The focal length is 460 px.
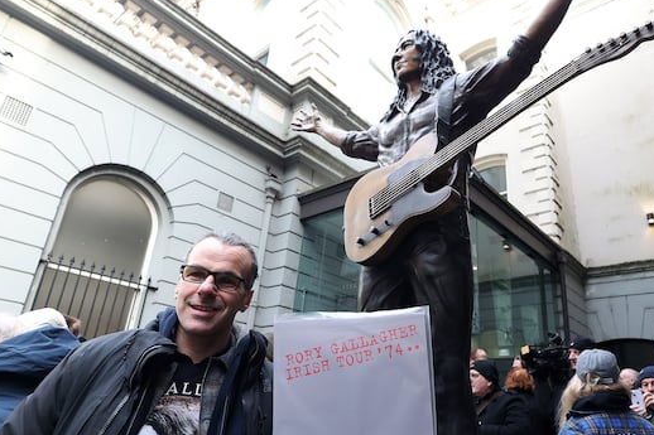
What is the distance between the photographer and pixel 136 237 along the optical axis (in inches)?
265

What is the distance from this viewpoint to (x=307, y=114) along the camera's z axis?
3362 mm

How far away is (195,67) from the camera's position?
25.9 ft

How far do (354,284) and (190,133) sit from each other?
3.48 m

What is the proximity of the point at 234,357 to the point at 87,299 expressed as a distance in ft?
17.9

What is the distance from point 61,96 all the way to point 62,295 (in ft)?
8.31

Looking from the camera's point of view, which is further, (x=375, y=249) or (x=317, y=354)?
(x=375, y=249)

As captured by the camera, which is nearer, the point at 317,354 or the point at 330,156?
the point at 317,354

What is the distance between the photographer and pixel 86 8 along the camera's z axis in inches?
272

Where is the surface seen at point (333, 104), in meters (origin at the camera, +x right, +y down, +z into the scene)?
(0.18, -2.20, 8.96)

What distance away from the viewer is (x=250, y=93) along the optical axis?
8.52 meters

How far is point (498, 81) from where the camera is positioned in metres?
2.23

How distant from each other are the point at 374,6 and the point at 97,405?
1234cm

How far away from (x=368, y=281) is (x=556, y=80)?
51.7 inches

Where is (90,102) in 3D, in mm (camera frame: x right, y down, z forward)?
(-3113, -1530, 6564)

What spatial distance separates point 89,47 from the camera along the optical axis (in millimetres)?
6553

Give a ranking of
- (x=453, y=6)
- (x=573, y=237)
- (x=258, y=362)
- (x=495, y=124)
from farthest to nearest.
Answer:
(x=453, y=6), (x=573, y=237), (x=495, y=124), (x=258, y=362)

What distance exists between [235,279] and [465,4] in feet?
59.9

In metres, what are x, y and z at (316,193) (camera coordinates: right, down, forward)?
(-0.14, -0.40, 7.79)

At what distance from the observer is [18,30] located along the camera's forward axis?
612cm

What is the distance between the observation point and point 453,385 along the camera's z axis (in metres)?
1.89

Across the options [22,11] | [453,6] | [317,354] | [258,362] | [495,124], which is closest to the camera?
[317,354]

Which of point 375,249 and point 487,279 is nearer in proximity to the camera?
point 375,249
